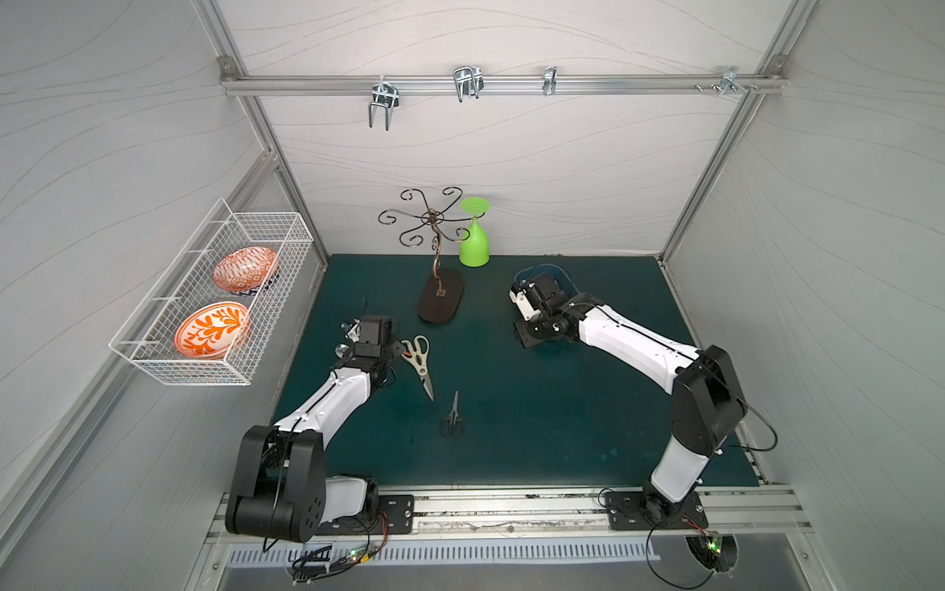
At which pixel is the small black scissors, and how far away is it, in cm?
(452, 424), 87.2 cm
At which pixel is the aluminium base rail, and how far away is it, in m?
(440, 513), 0.764 m
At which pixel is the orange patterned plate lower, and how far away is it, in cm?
(224, 326), 65.3 cm
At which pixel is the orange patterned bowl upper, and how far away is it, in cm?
(241, 270), 73.6 cm
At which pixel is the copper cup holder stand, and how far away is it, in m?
(440, 300), 1.108 m
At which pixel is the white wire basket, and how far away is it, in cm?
(222, 297), 71.9 cm
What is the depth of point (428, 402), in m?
0.913
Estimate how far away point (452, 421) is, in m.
0.879
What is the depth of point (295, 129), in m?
0.915
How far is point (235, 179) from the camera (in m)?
0.835
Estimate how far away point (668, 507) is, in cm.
65.0
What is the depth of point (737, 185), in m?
0.938
